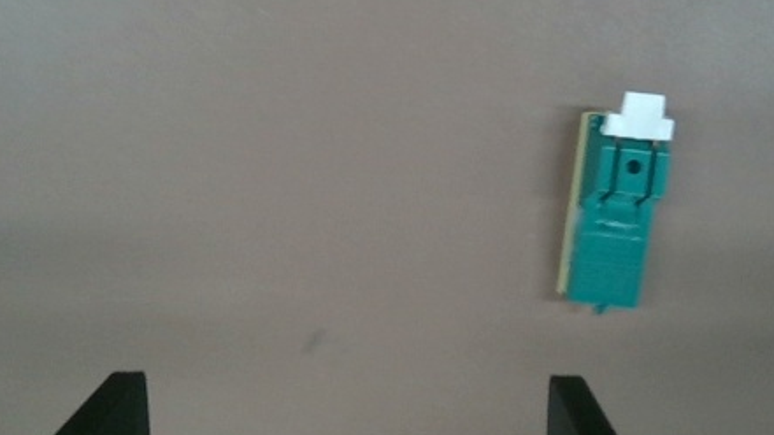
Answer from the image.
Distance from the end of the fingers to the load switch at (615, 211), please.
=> About 29.2 cm.
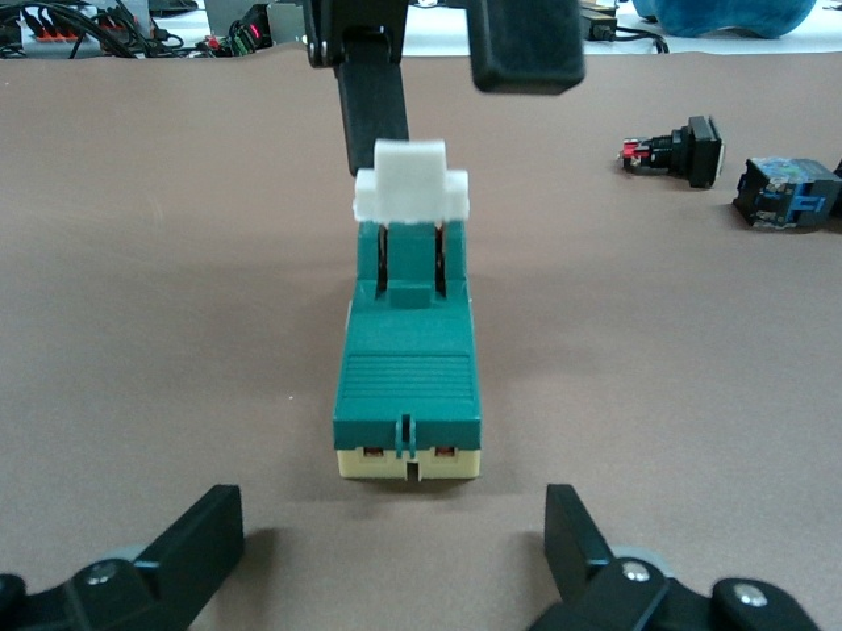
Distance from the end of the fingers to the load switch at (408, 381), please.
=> About 4.5 cm.
